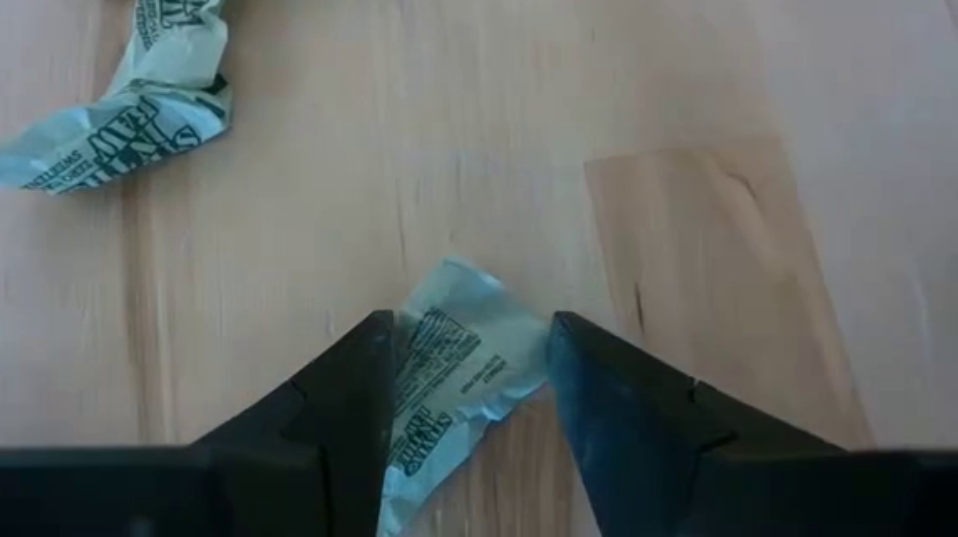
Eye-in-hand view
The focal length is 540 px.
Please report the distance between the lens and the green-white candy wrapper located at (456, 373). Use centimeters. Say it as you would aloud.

eleven centimetres

